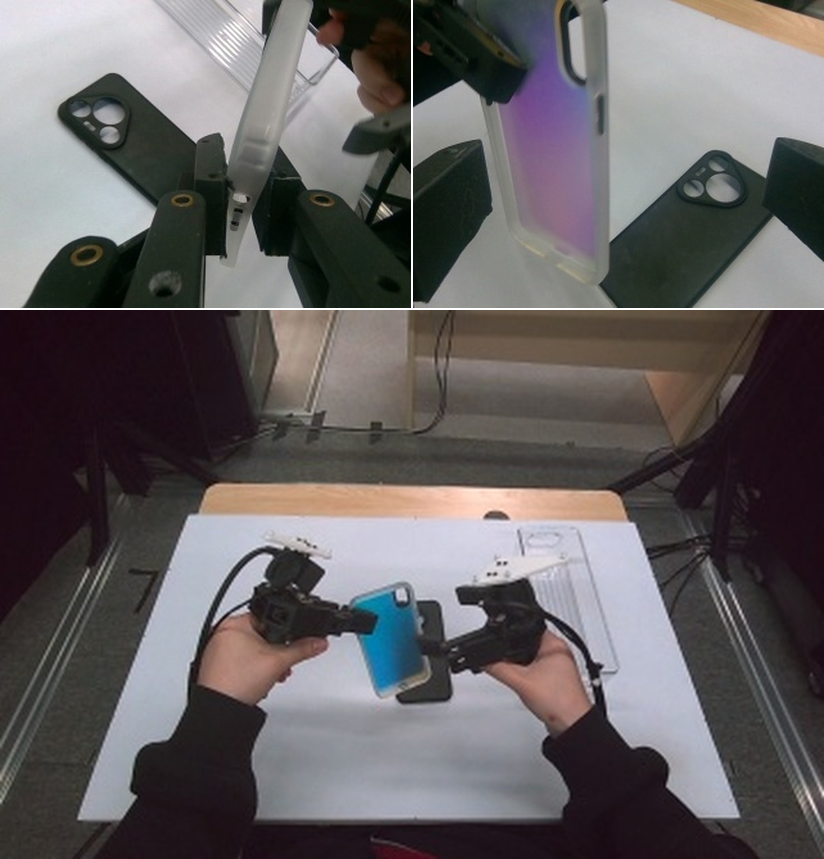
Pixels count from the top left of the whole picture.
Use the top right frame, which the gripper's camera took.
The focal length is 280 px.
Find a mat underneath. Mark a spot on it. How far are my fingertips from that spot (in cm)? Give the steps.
Where the fingertips would meet: pixel (628, 170), depth ≈ 11.2 cm
Mat underneath: pixel (681, 236), depth ≈ 22.6 cm
Ahead = object depth - fingertip depth = 22.6 - 11.2 = 11.4 cm
Right of the fingertips ≈ 5.2 cm
Down from the fingertips ≈ 6.1 cm
Total distance = √(ahead² + right² + down²) = √(11.4² + 5.2² + 6.1²) = 13.9 cm
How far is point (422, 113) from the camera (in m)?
0.426
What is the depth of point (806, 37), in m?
0.380
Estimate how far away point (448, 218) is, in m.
0.067
